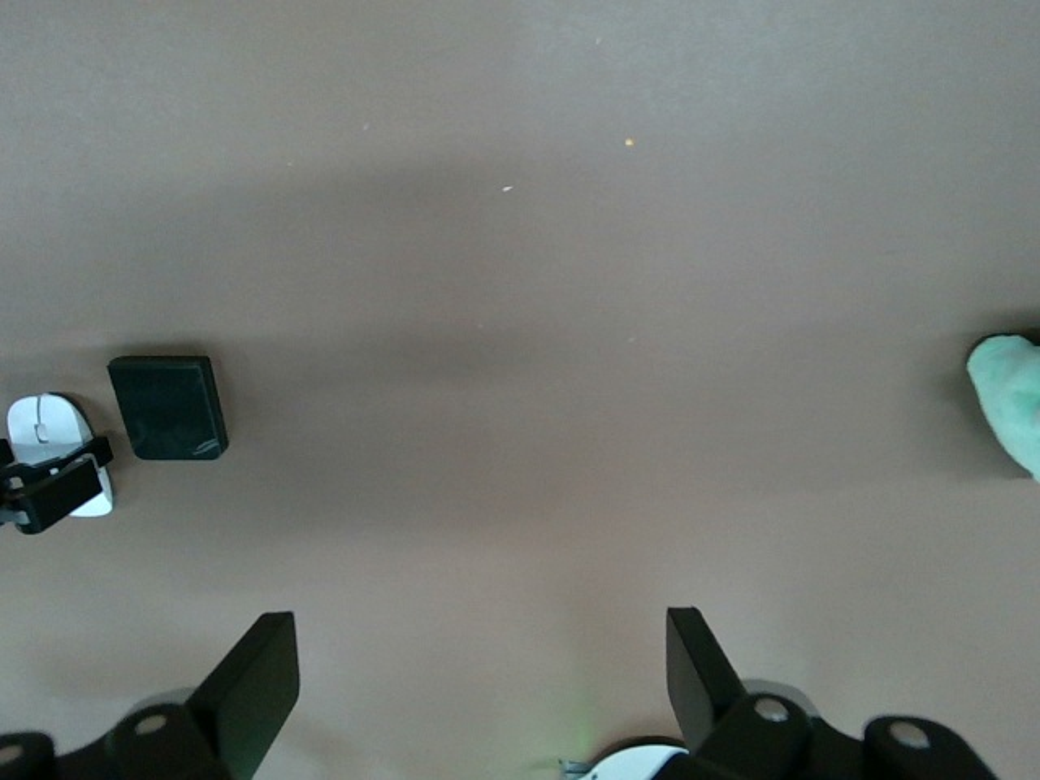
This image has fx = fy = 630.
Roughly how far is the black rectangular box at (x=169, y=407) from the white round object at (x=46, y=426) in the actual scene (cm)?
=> 11.5cm
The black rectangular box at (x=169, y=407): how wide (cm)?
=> 7.6cm
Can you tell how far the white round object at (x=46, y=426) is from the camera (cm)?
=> 49.4cm
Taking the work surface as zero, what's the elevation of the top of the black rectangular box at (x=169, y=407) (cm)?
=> 2.0cm
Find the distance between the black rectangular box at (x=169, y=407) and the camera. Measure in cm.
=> 47.2cm
